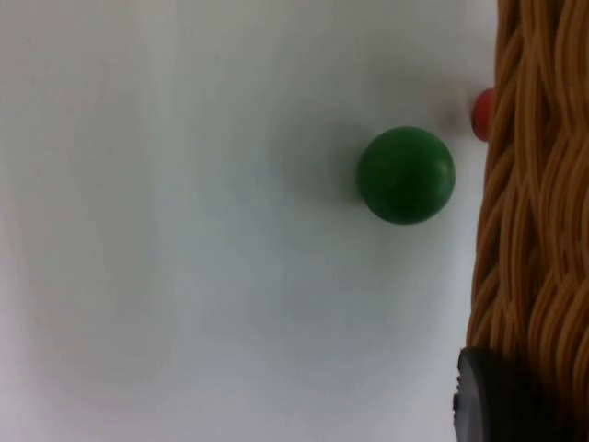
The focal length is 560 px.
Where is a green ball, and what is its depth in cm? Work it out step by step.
Location: (406, 175)
Edges: (356, 175), (455, 175)
Span in the image = 455 - 356 = 99 px
Physical span ≈ 4.5 cm
Distance = focal length × physical span / span in the image = 560 × 4.5 / 99 = 25.5 cm
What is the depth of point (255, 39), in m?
0.239
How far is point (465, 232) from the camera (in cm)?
32.3
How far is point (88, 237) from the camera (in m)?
0.218
